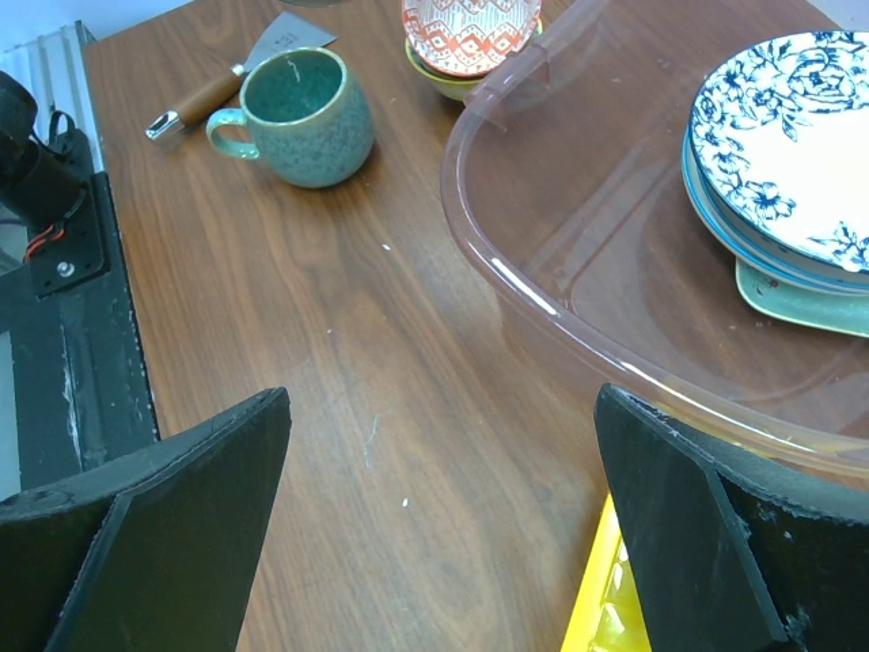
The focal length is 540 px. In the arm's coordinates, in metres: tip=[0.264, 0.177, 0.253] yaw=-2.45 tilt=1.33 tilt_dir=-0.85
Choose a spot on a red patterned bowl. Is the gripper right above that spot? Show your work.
Red patterned bowl: at (463, 37)
Spot straight below the gripper: (487, 511)
Offset right in the image: about -0.005 m
Offset up in the image: about 0.411 m
Image right, in the arm's axes = (cos(yaw), sin(yaw)) = (cos(-2.45), sin(-2.45)) = (-0.770, -0.638)
Image up, in the arm's axes = (-sin(yaw), cos(yaw)) = (0.638, -0.770)
Move = offset right * image right + offset up * image up = -0.005 * (-0.770, -0.638) + 0.411 * (0.638, -0.770) = (0.266, -0.313) m
Target = tip + move = (0.264, 0.177) + (0.266, -0.313) = (0.530, -0.136) m
Distance to move = sqrt(0.266^2 + (-0.313)^2) = 0.411 m
Lined up (within 0.02 m)? 0.411 >= 0.02, so no
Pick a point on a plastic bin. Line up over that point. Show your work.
Plastic bin: at (565, 200)
Spot straight below the gripper: (487, 511)
Offset right in the image: about 0.076 m
Offset up in the image: about 0.255 m
Image right, in the arm's axes = (cos(yaw), sin(yaw)) = (cos(-2.45), sin(-2.45)) = (-0.770, -0.638)
Image up, in the arm's axes = (-sin(yaw), cos(yaw)) = (0.638, -0.770)
Move = offset right * image right + offset up * image up = 0.076 * (-0.770, -0.638) + 0.255 * (0.638, -0.770) = (0.104, -0.245) m
Target = tip + move = (0.264, 0.177) + (0.104, -0.245) = (0.368, -0.068) m
Distance to move = sqrt(0.104^2 + (-0.245)^2) = 0.266 m
Lined up before moving (within 0.02 m)? 0.266 >= 0.02, so no
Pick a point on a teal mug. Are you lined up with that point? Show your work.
Teal mug: at (306, 88)
Spot straight below the gripper: (487, 511)
Offset right in the image: about -0.148 m
Offset up in the image: about 0.359 m
Image right, in the arm's axes = (cos(yaw), sin(yaw)) = (cos(-2.45), sin(-2.45)) = (-0.770, -0.638)
Image up, in the arm's axes = (-sin(yaw), cos(yaw)) = (0.638, -0.770)
Move = offset right * image right + offset up * image up = -0.148 * (-0.770, -0.638) + 0.359 * (0.638, -0.770) = (0.343, -0.182) m
Target = tip + move = (0.264, 0.177) + (0.343, -0.182) = (0.607, -0.005) m
Distance to move = sqrt(0.343^2 + (-0.182)^2) = 0.388 m
Lined up (within 0.02 m)? 0.388 >= 0.02, so no
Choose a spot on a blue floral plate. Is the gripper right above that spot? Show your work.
Blue floral plate: at (780, 116)
Spot straight below the gripper: (487, 511)
Offset right in the image: about 0.224 m
Offset up in the image: about 0.258 m
Image right, in the arm's axes = (cos(yaw), sin(yaw)) = (cos(-2.45), sin(-2.45)) = (-0.770, -0.638)
Image up, in the arm's axes = (-sin(yaw), cos(yaw)) = (0.638, -0.770)
Move = offset right * image right + offset up * image up = 0.224 * (-0.770, -0.638) + 0.258 * (0.638, -0.770) = (-0.008, -0.342) m
Target = tip + move = (0.264, 0.177) + (-0.008, -0.342) = (0.256, -0.165) m
Distance to move = sqrt((-0.008)^2 + (-0.342)^2) = 0.342 m
Lined up (within 0.02 m)? 0.342 >= 0.02, so no
